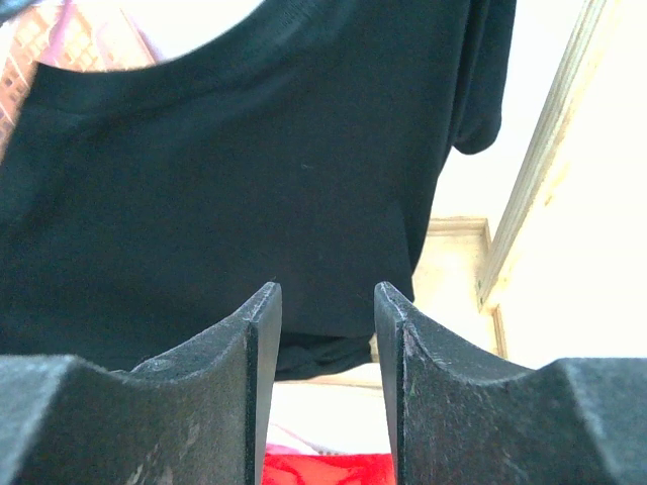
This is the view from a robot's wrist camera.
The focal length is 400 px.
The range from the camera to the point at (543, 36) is 51.4 cm.
